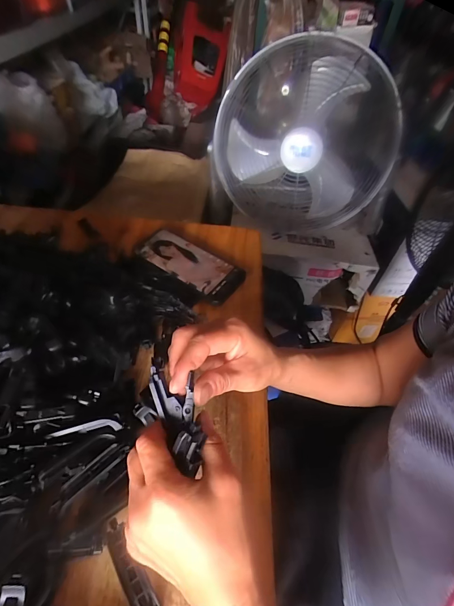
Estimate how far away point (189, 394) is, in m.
0.236
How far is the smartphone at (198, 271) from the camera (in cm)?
47.3
